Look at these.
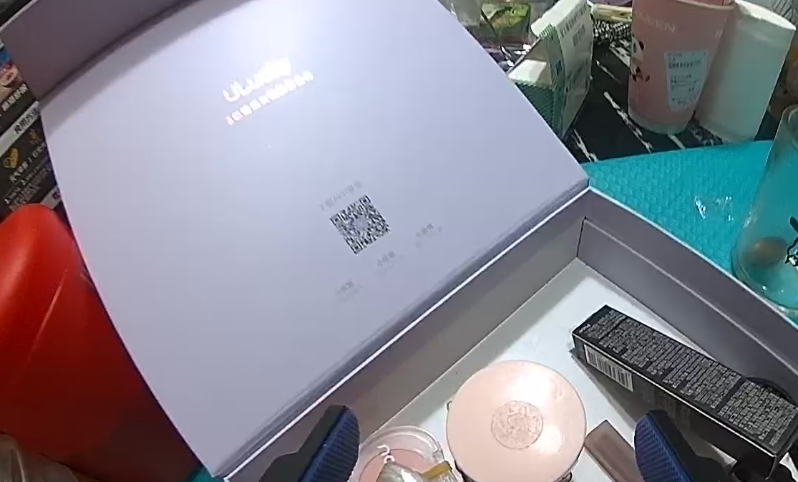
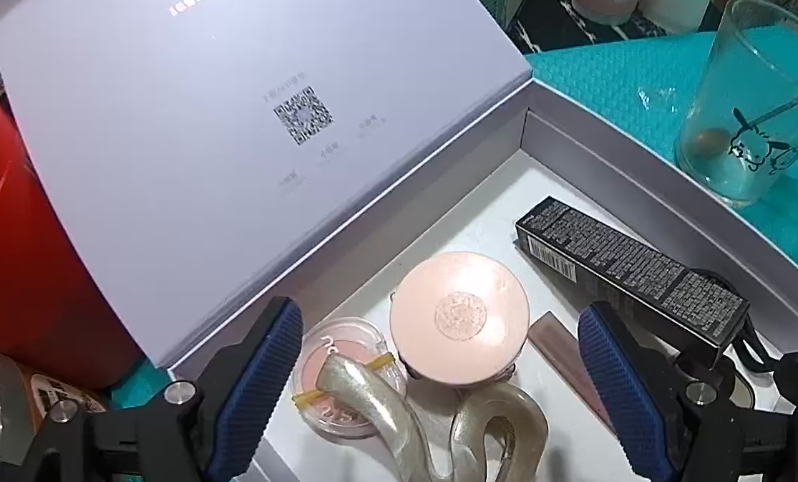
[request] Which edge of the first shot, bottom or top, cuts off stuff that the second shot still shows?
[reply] bottom
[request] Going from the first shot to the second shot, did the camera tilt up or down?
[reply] down
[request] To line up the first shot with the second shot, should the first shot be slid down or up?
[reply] up
